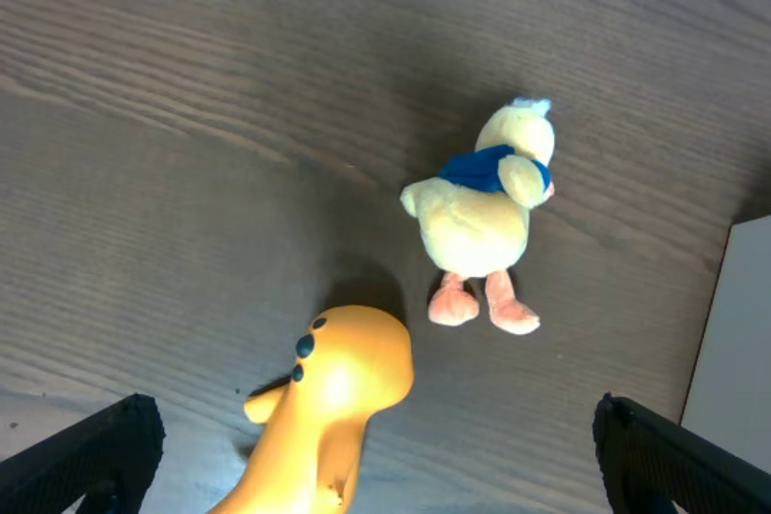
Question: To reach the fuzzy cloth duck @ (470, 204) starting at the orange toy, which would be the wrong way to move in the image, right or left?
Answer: Left

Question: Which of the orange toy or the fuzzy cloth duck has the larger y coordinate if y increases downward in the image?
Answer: The orange toy

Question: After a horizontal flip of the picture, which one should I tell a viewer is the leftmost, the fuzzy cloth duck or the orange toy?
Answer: The fuzzy cloth duck

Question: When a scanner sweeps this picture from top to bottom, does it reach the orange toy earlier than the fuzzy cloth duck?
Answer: No

